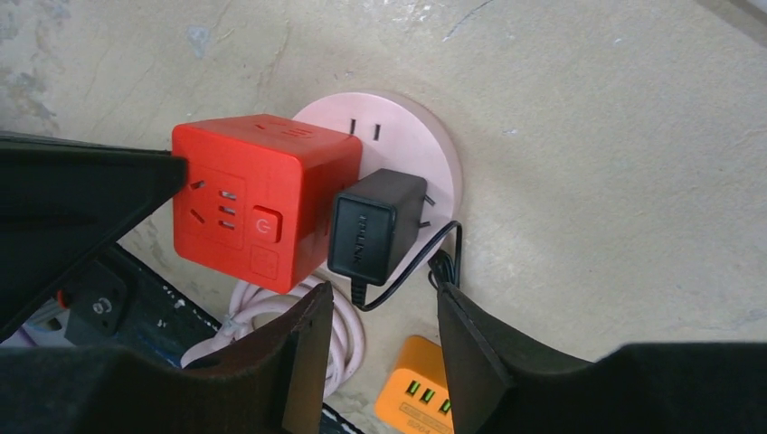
**How much does the wrist need to advance for the fingertips to be even with the black plug at pixel (379, 205) in mm?**
Roughly 20 mm ahead of the tips.

**At what distance from the camera does the red cube socket at pixel (272, 165) appear in mm?**
141 mm, roughly.

**Looking at this frame, should the TCP go left to align with the round pink socket at pixel (408, 146)?**
No

